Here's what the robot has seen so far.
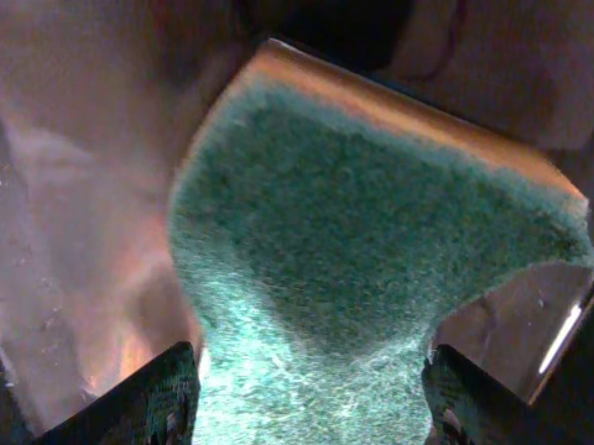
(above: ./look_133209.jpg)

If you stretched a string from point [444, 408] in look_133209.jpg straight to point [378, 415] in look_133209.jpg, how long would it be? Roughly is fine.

Roughly 18 millimeters in a straight line.

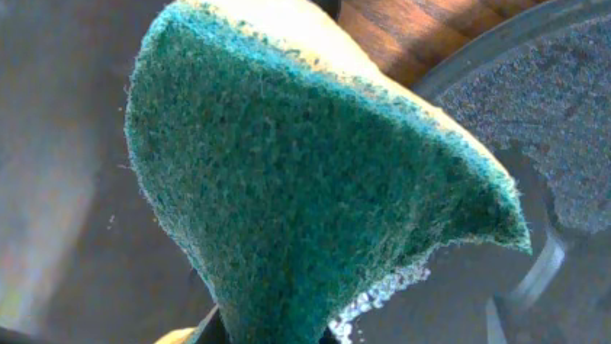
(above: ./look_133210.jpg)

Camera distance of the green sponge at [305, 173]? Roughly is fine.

Somewhere near 66 millimeters.

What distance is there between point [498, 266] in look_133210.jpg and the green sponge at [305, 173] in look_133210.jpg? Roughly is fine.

Roughly 221 millimeters.

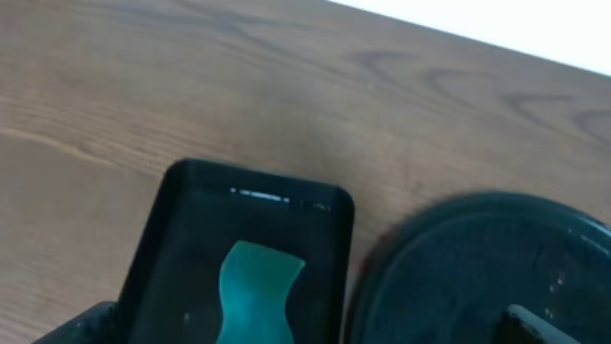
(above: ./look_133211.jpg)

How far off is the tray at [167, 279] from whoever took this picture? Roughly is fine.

I'd estimate 453 millimeters.

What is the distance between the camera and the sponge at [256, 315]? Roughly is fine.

That's 418 millimeters.

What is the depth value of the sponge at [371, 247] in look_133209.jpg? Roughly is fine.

It's 71 millimeters away.

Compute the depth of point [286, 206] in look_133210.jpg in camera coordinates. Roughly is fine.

68 millimeters from the camera.

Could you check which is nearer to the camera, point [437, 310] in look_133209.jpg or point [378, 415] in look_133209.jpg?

The nearer one is point [437, 310] in look_133209.jpg.

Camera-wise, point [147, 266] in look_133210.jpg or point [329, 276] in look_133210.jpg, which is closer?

It's point [329, 276] in look_133210.jpg.

